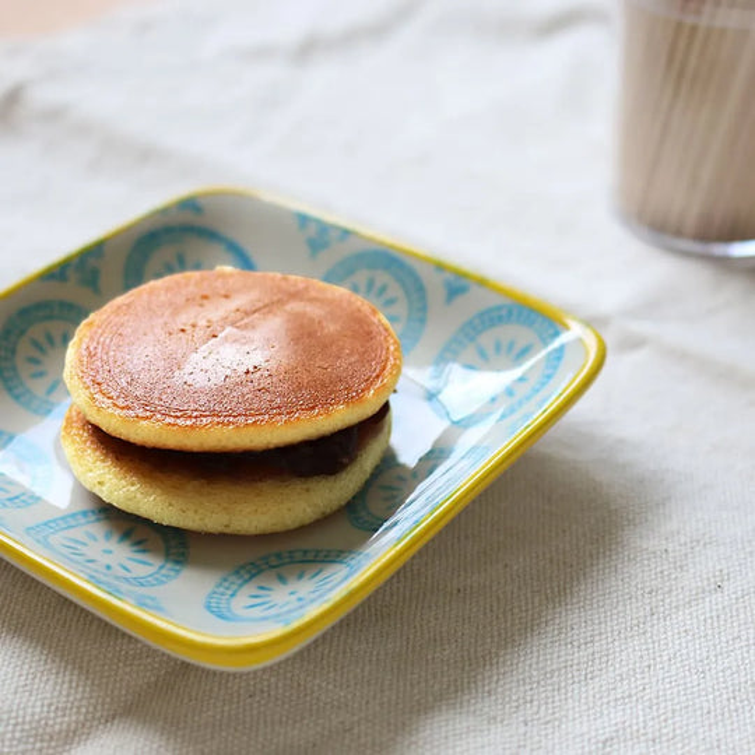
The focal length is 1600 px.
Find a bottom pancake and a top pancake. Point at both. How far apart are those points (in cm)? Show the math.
Bottom pancake: pixel (214, 481), depth: about 37.1 cm
Top pancake: pixel (232, 361), depth: about 38.1 cm
Gap in the image plane: about 2.8 cm
Depth gap = 38.1 - 37.1 = 1.0 cm
Straight-line distance = sqrt(gap in the image plane^2 + depth gap^2) = sqrt(2.8^2 + 1.0^2) = 3.0 cm
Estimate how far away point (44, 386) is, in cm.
42.0
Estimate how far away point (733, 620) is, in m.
0.376
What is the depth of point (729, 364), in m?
0.461
